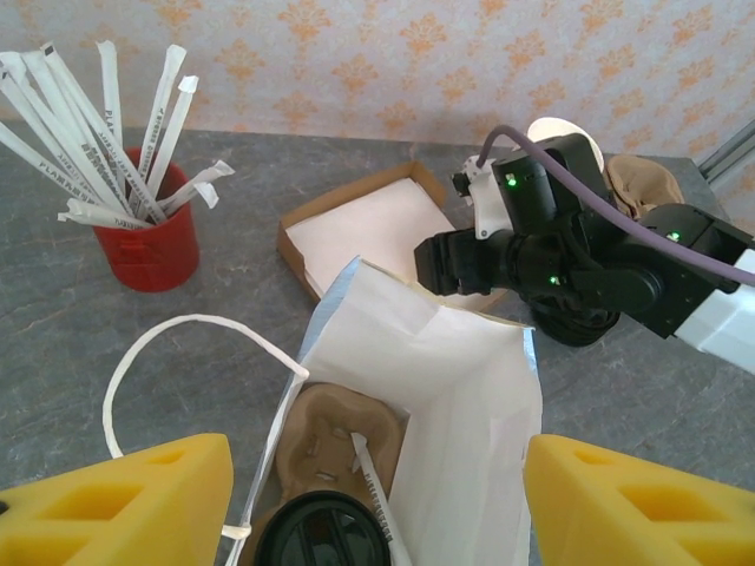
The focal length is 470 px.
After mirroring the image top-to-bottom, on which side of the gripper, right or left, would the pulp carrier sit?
left
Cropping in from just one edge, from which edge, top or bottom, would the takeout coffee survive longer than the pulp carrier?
top
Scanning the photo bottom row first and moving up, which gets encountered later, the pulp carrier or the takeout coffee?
the pulp carrier
